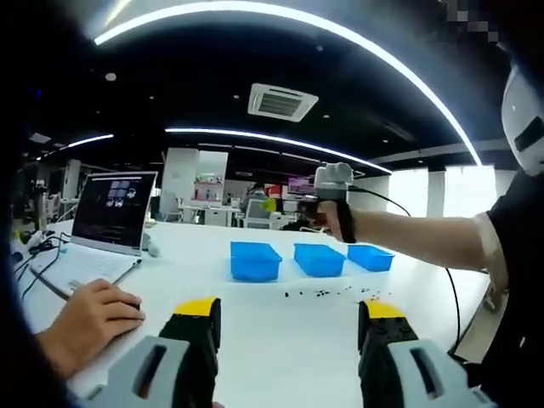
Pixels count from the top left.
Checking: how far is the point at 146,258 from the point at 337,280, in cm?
53 cm
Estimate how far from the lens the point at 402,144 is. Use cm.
294 cm
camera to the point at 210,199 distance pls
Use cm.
380 cm
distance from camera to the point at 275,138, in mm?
3631 mm
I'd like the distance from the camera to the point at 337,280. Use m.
0.44 m
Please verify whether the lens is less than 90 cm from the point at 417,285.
yes
